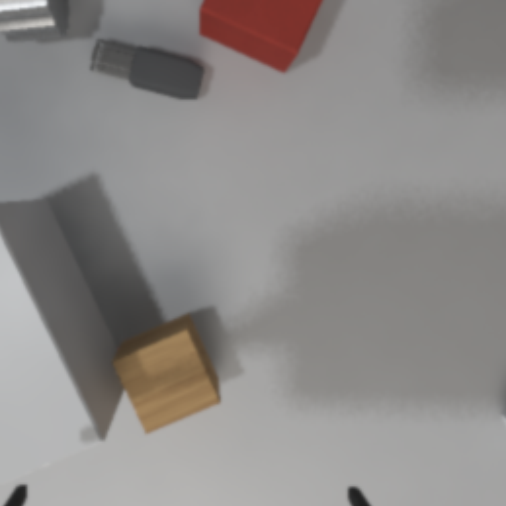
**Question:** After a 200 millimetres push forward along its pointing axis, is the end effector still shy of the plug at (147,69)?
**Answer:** No.

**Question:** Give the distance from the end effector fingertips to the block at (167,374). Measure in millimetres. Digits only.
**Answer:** 67

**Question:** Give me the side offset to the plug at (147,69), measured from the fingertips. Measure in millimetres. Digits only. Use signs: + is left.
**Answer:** +14

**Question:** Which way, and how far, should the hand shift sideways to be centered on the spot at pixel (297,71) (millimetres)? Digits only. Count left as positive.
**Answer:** -41

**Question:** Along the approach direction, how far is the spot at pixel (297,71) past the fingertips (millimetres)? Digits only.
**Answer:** 91

